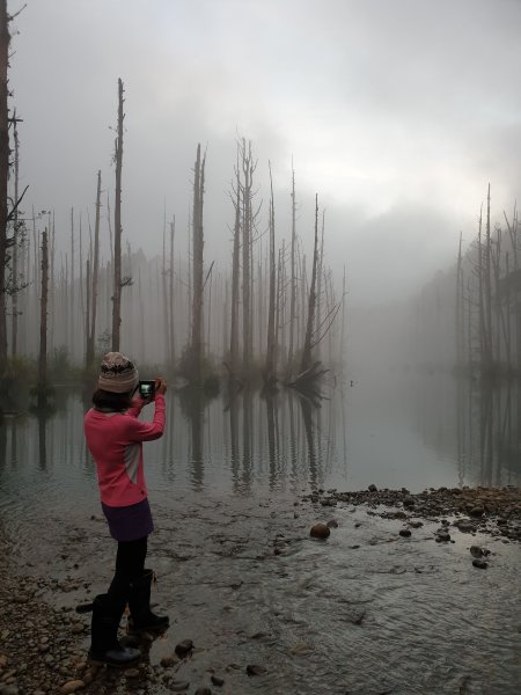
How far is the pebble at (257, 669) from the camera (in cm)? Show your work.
Edges: (245, 671), (266, 669)
Real size: about 12.1 cm
Size in pixels = sqrt((266 - 245)^2 + (671 - 669)^2) = 21 px
Focal length: about 500 px
Distance from the camera = focal length * real size / size in pixels = 500 * 12.1 / 21 = 288.1 cm
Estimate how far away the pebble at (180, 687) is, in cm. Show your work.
Edges: (168, 687), (189, 687)
Real size: about 11.3 cm
Size in pixels = 189 - 168 = 21 px
Distance from the camera = focal length * real size / size in pixels = 500 * 11.3 / 21 = 269.0 cm
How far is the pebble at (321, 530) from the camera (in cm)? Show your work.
Edges: (309, 531), (330, 531)
Real size: about 22.6 cm
Size in pixels = 330 - 309 = 21 px
Distance from the camera = focal length * real size / size in pixels = 500 * 22.6 / 21 = 538.1 cm
